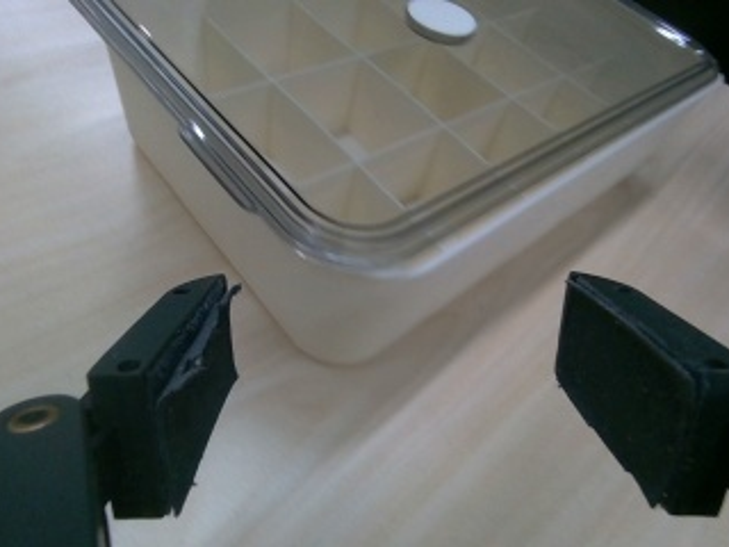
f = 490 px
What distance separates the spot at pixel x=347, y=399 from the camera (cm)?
20.0
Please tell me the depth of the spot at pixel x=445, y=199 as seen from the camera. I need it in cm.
16.1
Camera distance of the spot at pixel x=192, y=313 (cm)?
8.3
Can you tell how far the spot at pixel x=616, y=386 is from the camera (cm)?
8.2
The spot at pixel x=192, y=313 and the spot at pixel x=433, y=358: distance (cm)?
15.4
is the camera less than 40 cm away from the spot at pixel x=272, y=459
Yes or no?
Yes.
